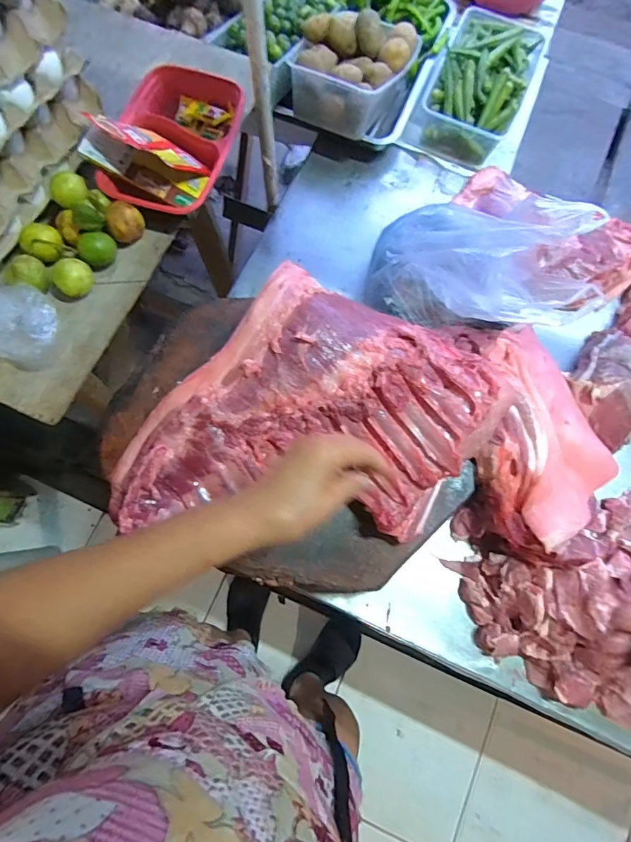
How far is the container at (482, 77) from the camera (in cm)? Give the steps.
Edge pixels: (509, 20), (446, 158)
True size: about 27.2 cm
Apparent size = sqrt((509 - 446)^2 + (158 - 20)^2) = 152 px
Focal length: about 460 px
Distance = focal length * true size / apparent size = 460 * 27.2 / 152 = 82.3 cm
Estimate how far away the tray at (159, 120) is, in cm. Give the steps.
Edge pixels: (196, 69), (148, 209)
True size: about 19.5 cm
Apparent size = sqrt((196 - 148)^2 + (209 - 69)^2) = 148 px
Distance = focal length * true size / apparent size = 460 * 19.5 / 148 = 60.6 cm
